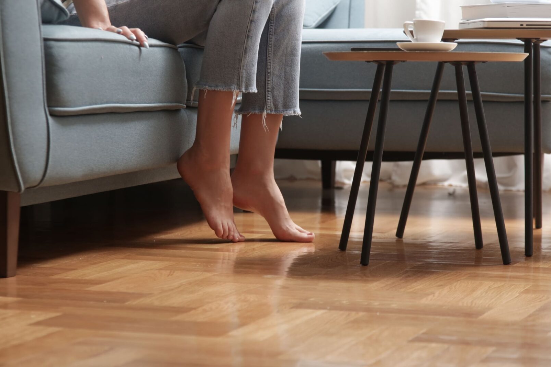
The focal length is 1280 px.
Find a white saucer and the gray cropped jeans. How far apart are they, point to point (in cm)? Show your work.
White saucer: pixel (427, 46), depth ≈ 256.8 cm
Gray cropped jeans: pixel (225, 23), depth ≈ 274.4 cm
Offset in the image plane ≈ 41.2 cm
Depth offset = 274.4 - 256.8 = 17.6 cm
Distance = sqrt(offset in the image plane^2 + depth offset^2) = sqrt(41.2^2 + 17.6^2) = 44.8 cm
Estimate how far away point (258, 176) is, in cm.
288.6
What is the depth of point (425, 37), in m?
2.65
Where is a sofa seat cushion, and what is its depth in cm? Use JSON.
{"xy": [109, 72], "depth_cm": 258.4}
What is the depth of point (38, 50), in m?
2.42
